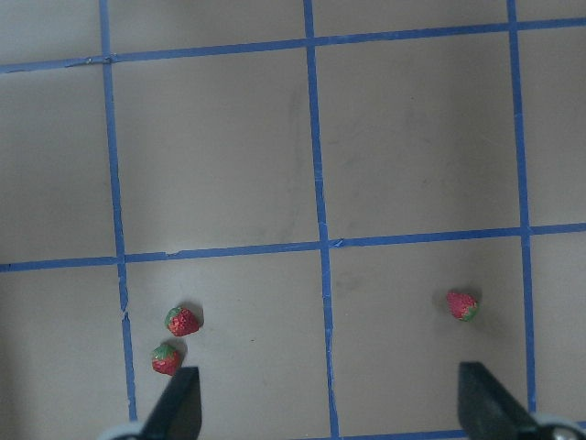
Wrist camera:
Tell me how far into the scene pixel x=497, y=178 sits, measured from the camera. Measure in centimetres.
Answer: Roughly 50.1 centimetres.
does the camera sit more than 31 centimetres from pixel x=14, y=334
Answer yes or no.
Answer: yes
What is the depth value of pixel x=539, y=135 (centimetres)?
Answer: That's 49.7 centimetres.
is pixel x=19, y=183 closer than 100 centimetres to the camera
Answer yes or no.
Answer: yes
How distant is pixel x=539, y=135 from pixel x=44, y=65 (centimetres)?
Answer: Looks like 59.1 centimetres.
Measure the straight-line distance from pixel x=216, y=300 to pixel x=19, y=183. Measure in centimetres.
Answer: Close to 27.5 centimetres.
